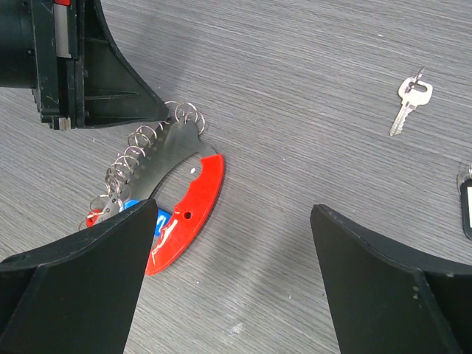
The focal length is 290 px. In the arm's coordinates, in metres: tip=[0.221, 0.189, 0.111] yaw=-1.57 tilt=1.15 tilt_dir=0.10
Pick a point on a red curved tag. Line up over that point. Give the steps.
Red curved tag: pixel (190, 213)
Where the gripper would land: (259, 227)
Error right in the picture ≈ -0.058 m
Error up in the picture ≈ 0.013 m
Picture right, in the arm's axes = (cos(yaw), sin(yaw)) = (cos(-1.57), sin(-1.57)) = (0.001, -1.000)
Picture up, in the arm's axes = (-sin(yaw), cos(yaw)) = (1.000, 0.001)
Move = error right · picture right + error up · picture up = -0.058 · (0.001, -1.000) + 0.013 · (1.000, 0.001) = (0.013, 0.058) m
Goal = tip + move = (0.221, 0.189) + (0.013, 0.058) = (0.234, 0.247) m
Length of the move = √(0.013² + 0.058²) = 0.059 m
Already lined up (within 0.02 m)? 0.059 ≥ 0.02, so no
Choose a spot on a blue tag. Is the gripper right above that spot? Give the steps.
Blue tag: pixel (166, 215)
Where the gripper would land: (259, 227)
Error right in the picture ≈ -0.082 m
Error up in the picture ≈ 0.012 m
Picture right, in the arm's axes = (cos(yaw), sin(yaw)) = (cos(-1.57), sin(-1.57)) = (0.001, -1.000)
Picture up, in the arm's axes = (-sin(yaw), cos(yaw)) = (1.000, 0.001)
Move = error right · picture right + error up · picture up = -0.082 · (0.001, -1.000) + 0.012 · (1.000, 0.001) = (0.012, 0.082) m
Goal = tip + move = (0.221, 0.189) + (0.012, 0.082) = (0.233, 0.271) m
Length of the move = √(0.012² + 0.082²) = 0.083 m
Lined up (within 0.02 m)? 0.083 ≥ 0.02, so no
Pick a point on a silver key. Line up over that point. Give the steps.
Silver key: pixel (414, 97)
Where the gripper would land: (259, 227)
Error right in the picture ≈ 0.130 m
Error up in the picture ≈ 0.103 m
Picture right, in the arm's axes = (cos(yaw), sin(yaw)) = (cos(-1.57), sin(-1.57)) = (0.001, -1.000)
Picture up, in the arm's axes = (-sin(yaw), cos(yaw)) = (1.000, 0.001)
Move = error right · picture right + error up · picture up = 0.130 · (0.001, -1.000) + 0.103 · (1.000, 0.001) = (0.103, -0.130) m
Goal = tip + move = (0.221, 0.189) + (0.103, -0.130) = (0.324, 0.059) m
Length of the move = √(0.103² + (-0.130)²) = 0.166 m
Already lined up (within 0.02 m)? 0.166 ≥ 0.02, so no
